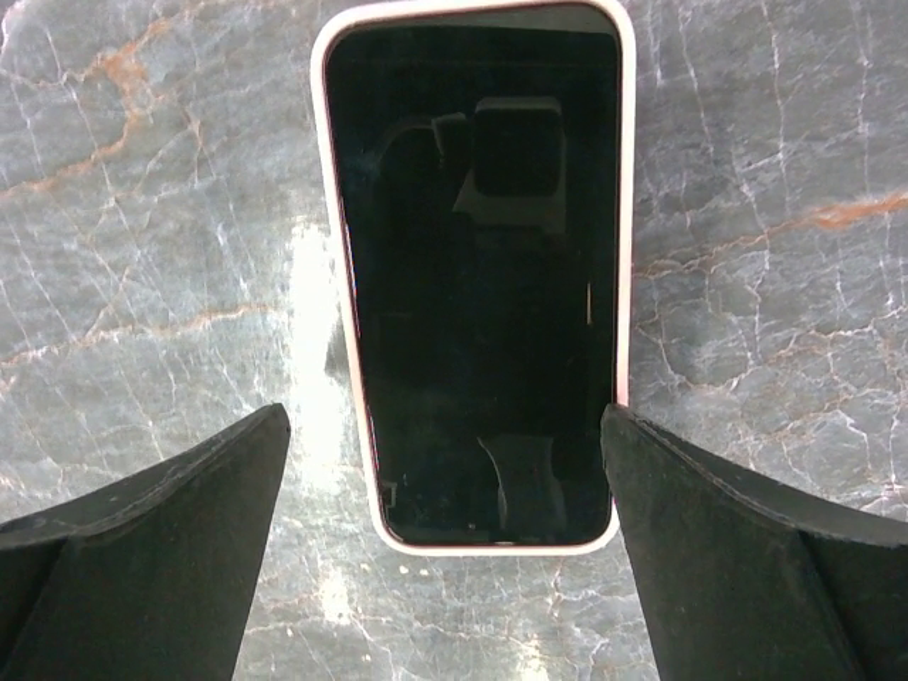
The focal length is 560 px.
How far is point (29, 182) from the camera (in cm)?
16.0
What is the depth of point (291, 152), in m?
0.149
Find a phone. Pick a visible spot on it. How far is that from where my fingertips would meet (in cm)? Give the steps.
Where the fingertips would meet: pixel (444, 419), depth ≈ 14.9 cm
Phone: pixel (474, 121), depth ≈ 13.6 cm
Forward = object depth - fingertip depth = 13.6 - 14.9 = -1.3 cm
Right of the fingertips ≈ 0.8 cm
Down from the fingertips ≈ -7.5 cm
Total distance = √(forward² + right² + down²) = √((-1.3)² + 0.8² + (-7.5)²) = 7.7 cm
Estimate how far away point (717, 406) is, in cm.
16.0
